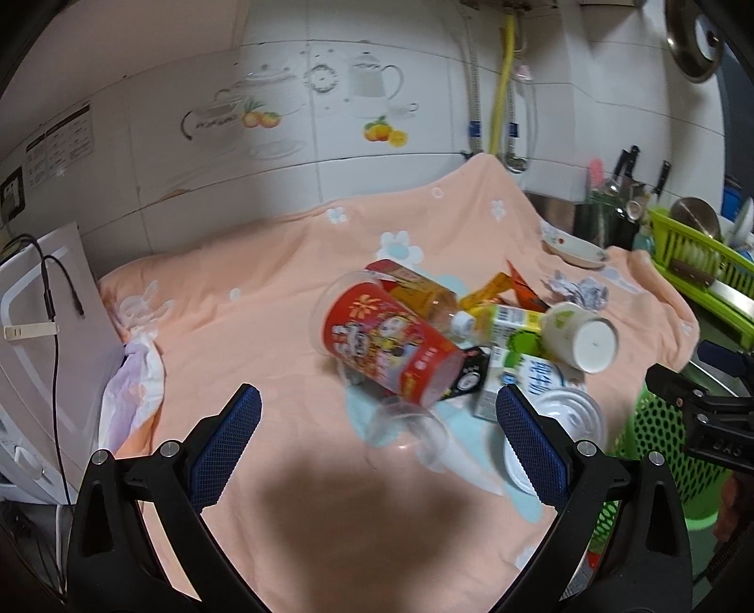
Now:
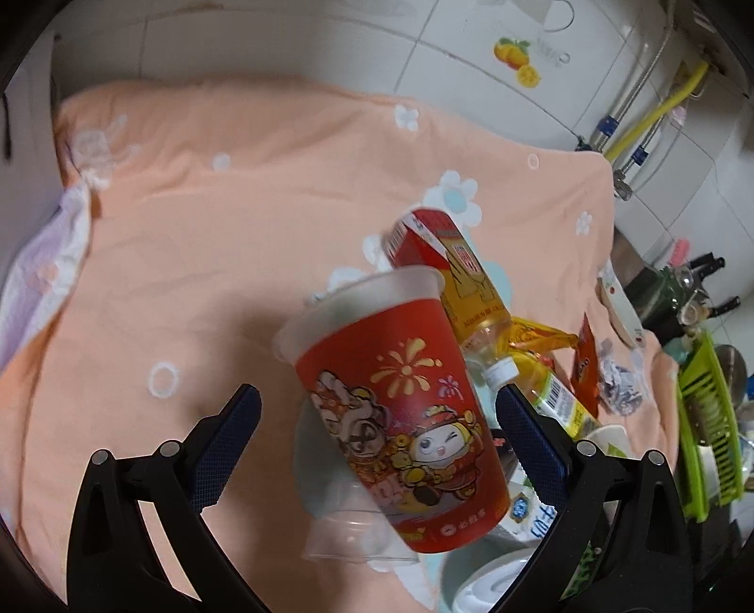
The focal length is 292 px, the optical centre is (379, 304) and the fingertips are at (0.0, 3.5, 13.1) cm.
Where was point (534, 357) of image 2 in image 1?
[484, 304]
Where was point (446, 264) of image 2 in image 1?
[395, 283]
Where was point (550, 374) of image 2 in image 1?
[498, 305]
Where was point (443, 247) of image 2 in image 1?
[390, 275]
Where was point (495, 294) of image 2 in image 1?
[434, 283]
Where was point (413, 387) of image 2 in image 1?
[369, 310]
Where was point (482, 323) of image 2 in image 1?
[432, 301]
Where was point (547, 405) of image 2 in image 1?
[499, 320]
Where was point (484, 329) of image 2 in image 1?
[434, 304]
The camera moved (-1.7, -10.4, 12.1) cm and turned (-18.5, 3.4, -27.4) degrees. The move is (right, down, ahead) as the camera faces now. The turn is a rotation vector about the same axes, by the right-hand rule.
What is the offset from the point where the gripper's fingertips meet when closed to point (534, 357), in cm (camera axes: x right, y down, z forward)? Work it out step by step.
Same point in image 1: (484, 304)
Lens distortion: noticeable, but triangulation still works here
Corrected for the turn = (484, 304) rotated by (18.5, -3.4, 27.4) degrees = (478, 257)
Shift in y = 257 - 357 = -100 px
Pixels from centre = 257 - 304 = -47 px
Depth = (focal length × move down - pixels from centre × move ahead) / shift = (292 × (-10.4) - (-47) × 12.1) / (-100) = (-3036.8 - (-568.7)) / (-100) = -2468.1 / (-100) = 24.7 cm
Right of the camera ≈ 14.8 cm
Down from the camera ≈ 5.0 cm
Offset = (right, down, depth) - fingertips = (14.8, 5.0, 24.7) - (0.0, 3.5, 13.1) = (14.8, 1.5, 11.6) cm
Between the fingers? no
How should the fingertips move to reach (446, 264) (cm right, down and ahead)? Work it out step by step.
Same point in image 1: (395, 283)
Lens distortion: small
Corrected for the turn = (395, 283) rotated by (18.5, -3.4, 27.4) degrees = (411, 193)
Shift in y = 193 - 264 = -71 px
Pixels from centre = 193 - 304 = -111 px
Depth = (focal length × move down - pixels from centre × move ahead) / shift = (292 × (-10.4) - (-111) × 12.1) / (-71) = (-3036.8 - (-1343.1)) / (-71) = -1693.7 / (-71) = 23.9 cm
Right of the camera ≈ 5.6 cm
Down from the camera ≈ -3.4 cm
Offset = (right, down, depth) - fingertips = (5.6, -3.4, 23.9) - (0.0, 3.5, 13.1) = (5.6, -6.9, 10.8) cm
Between the fingers? no
